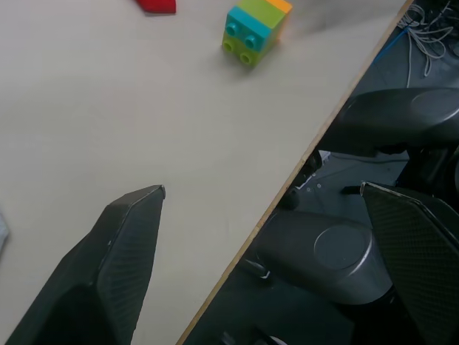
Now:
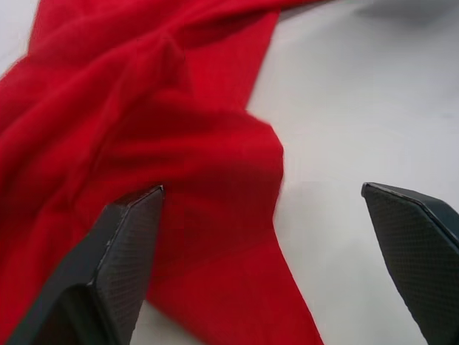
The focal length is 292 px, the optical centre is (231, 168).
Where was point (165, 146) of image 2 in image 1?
out of view
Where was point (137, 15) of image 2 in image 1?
out of view
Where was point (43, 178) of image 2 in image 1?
out of view
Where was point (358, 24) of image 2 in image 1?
out of view
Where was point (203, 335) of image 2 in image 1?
out of view
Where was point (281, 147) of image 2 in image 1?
out of view
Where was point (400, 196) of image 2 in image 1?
on the gripper
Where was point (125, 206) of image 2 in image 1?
on the gripper
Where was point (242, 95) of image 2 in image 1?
out of view
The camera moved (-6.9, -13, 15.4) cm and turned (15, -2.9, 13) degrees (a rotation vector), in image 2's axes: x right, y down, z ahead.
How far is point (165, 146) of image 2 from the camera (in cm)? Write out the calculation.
In image 1: out of view, so can't triangulate
Depth by eye ≈ 10.6 cm
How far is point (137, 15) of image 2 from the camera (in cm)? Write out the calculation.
In image 1: out of view, so can't triangulate
Depth by eye ≈ 15.9 cm
